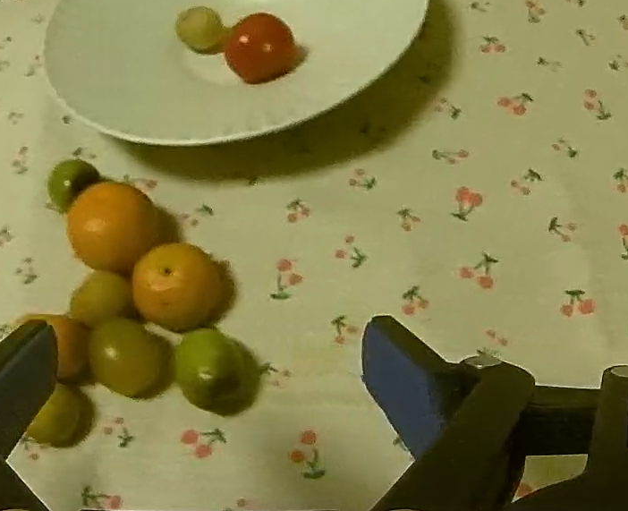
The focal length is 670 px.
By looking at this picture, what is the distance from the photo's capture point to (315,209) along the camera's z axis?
29.7 centimetres

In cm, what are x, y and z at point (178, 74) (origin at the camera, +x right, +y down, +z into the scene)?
(-7.2, -9.7, 34.7)

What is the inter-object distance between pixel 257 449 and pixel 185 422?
1.22 inches

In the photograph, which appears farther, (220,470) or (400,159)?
(400,159)

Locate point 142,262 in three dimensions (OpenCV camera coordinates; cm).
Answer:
(-7.0, 0.4, 27.0)

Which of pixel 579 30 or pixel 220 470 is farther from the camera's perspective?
pixel 579 30

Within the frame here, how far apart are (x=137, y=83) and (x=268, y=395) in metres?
0.178

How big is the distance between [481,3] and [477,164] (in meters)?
0.120

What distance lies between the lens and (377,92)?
334 mm

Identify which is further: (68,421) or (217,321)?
(217,321)

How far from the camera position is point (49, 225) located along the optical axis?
31.0 cm

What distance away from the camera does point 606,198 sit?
281 mm

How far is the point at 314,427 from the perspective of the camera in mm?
247

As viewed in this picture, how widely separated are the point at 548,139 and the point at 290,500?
197 millimetres

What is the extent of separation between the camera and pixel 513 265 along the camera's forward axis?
0.271m

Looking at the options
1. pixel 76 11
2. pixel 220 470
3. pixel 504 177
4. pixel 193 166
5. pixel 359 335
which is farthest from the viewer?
pixel 76 11

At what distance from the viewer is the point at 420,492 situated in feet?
0.228

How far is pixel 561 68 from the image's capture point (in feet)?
1.070

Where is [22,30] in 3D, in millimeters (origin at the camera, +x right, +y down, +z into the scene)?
(-195, -150, 403)

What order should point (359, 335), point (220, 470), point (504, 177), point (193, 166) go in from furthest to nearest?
1. point (193, 166)
2. point (504, 177)
3. point (359, 335)
4. point (220, 470)

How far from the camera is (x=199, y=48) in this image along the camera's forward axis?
35.3 cm

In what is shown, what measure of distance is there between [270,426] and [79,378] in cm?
8.4

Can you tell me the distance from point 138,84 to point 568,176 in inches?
8.64
